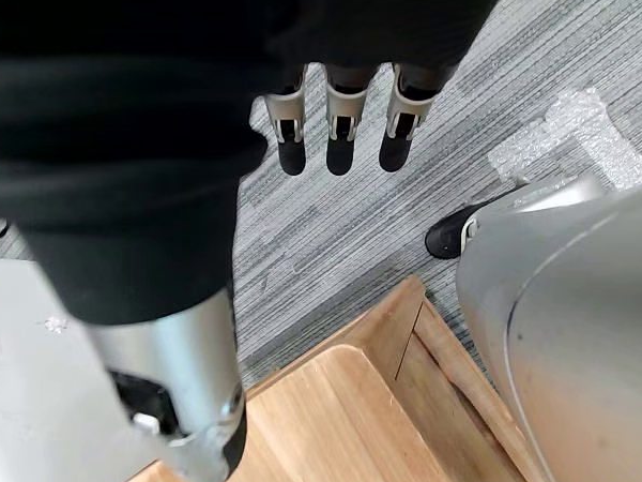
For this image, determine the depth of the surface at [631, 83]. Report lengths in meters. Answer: 0.503
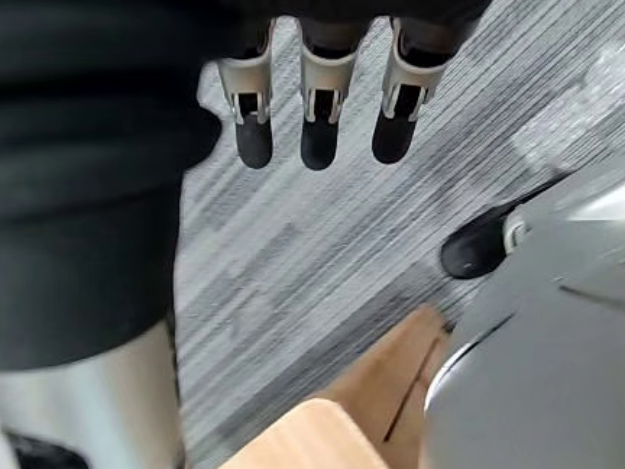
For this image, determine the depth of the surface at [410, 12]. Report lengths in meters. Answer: 0.073
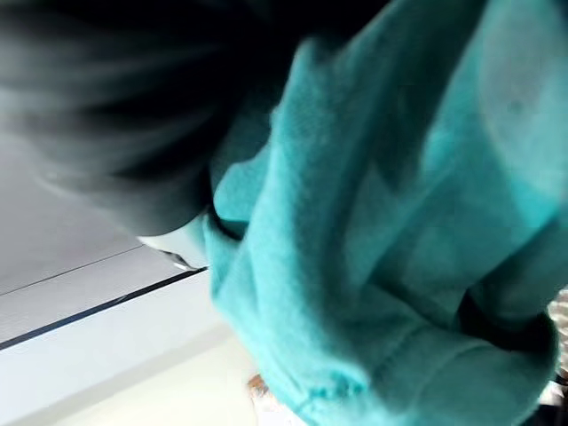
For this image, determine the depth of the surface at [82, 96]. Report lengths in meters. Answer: 0.054
